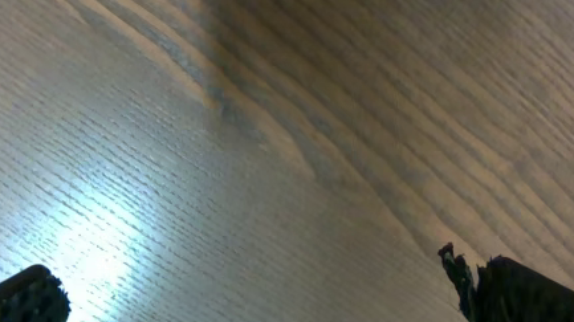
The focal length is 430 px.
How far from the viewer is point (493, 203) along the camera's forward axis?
0.807 ft

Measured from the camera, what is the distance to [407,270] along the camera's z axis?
0.804ft

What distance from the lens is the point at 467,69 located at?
22.9cm

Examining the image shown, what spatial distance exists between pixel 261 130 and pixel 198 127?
0.032m

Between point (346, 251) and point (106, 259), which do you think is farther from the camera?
point (346, 251)

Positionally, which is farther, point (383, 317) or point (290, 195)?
point (383, 317)

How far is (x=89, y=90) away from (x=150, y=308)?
0.115 meters

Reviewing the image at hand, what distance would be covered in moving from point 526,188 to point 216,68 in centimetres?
18.4

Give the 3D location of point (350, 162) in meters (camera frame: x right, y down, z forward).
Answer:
(0.033, 0.000, 0.228)

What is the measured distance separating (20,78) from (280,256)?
155 millimetres

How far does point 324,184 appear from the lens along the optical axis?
0.228m

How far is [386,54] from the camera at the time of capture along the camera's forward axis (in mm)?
221

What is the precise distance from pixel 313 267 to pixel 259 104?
92mm

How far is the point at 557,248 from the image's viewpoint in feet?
0.846

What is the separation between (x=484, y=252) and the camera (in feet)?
0.822

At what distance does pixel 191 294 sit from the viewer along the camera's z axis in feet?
0.745

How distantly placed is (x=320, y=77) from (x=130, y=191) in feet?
0.363

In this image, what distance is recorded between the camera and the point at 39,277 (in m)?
0.085

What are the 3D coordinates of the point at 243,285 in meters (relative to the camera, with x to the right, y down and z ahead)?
(-0.023, 0.066, 0.231)

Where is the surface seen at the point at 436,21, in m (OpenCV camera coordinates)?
(0.077, -0.072, 0.222)

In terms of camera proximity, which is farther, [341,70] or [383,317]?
[383,317]
